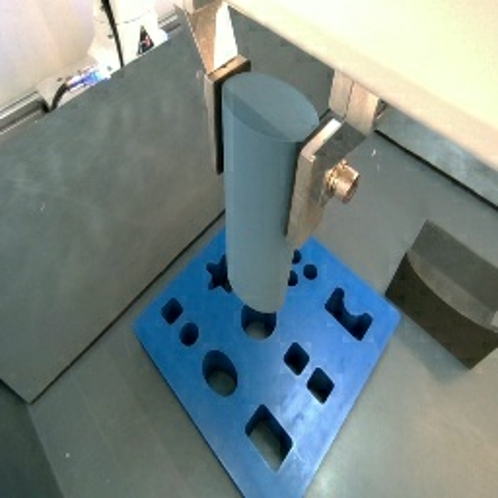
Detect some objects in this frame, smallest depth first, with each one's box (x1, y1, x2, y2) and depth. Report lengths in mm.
1. blue shape sorter board: [134, 231, 399, 498]; 324 mm
2. dark gray block: [387, 222, 498, 368]; 414 mm

